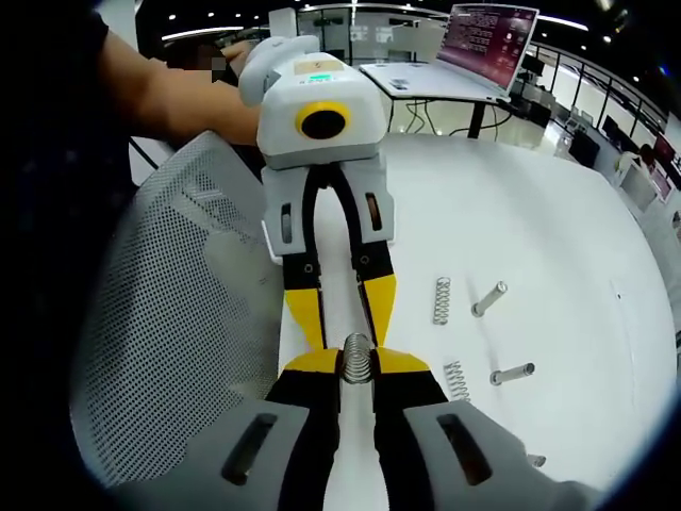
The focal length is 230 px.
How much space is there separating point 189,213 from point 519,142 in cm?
385.2

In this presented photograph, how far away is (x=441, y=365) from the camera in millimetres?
183

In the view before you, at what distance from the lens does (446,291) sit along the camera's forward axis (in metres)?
0.226

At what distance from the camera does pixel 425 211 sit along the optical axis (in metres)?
0.308

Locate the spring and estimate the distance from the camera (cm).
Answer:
(358, 358), 11.7 cm

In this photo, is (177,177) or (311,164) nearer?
(311,164)

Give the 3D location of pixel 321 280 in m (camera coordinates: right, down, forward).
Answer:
(-0.030, 0.031, 0.250)

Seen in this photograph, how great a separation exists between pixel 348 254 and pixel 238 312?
14.9cm

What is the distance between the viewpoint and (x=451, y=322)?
20.9 centimetres

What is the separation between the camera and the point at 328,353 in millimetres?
106

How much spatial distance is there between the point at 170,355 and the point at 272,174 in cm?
17.9

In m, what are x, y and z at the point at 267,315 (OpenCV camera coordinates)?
(-0.108, 0.085, 0.281)

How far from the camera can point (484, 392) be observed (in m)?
0.159

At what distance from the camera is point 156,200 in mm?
141

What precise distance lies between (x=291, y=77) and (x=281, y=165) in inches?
2.33

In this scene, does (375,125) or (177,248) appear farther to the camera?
(177,248)

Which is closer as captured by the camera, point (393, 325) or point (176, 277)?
point (176, 277)

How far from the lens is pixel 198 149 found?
17.6 cm
